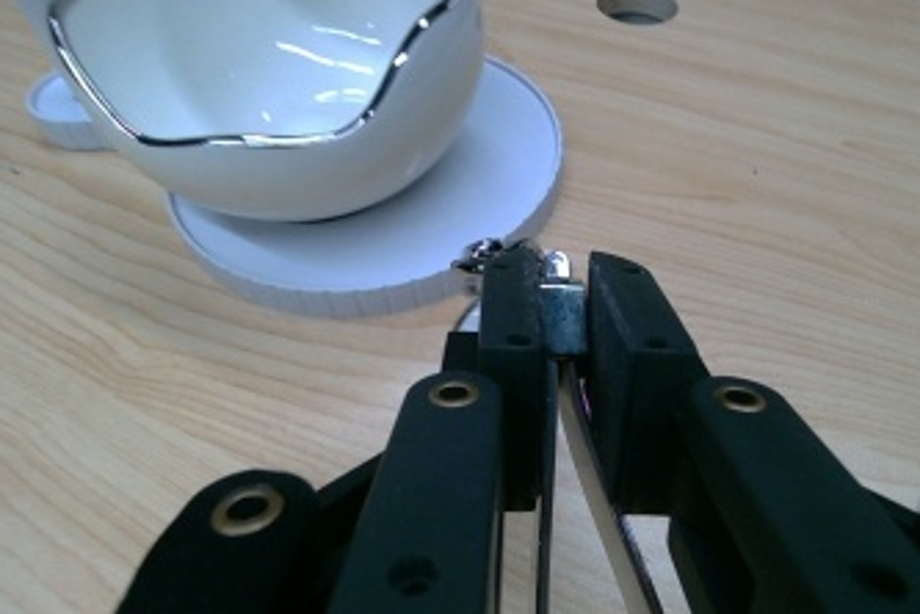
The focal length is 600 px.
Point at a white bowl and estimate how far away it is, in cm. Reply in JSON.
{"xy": [272, 70], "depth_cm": 25.0}
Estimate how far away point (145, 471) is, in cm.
18.3
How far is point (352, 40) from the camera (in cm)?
25.8
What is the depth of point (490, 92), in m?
0.282
